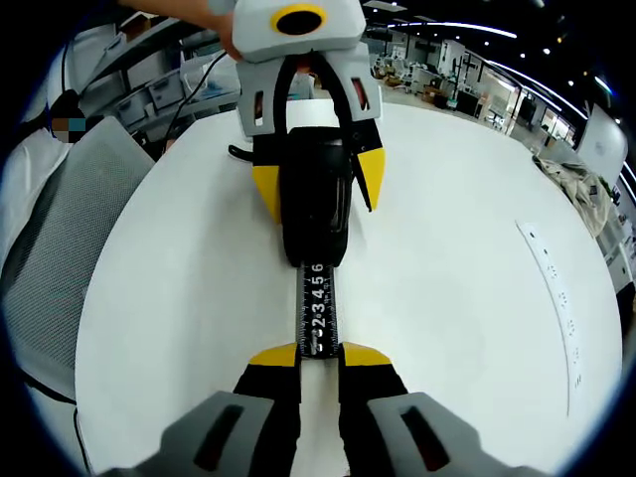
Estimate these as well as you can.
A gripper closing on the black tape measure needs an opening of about 23 mm.
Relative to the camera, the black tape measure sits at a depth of 130 mm.
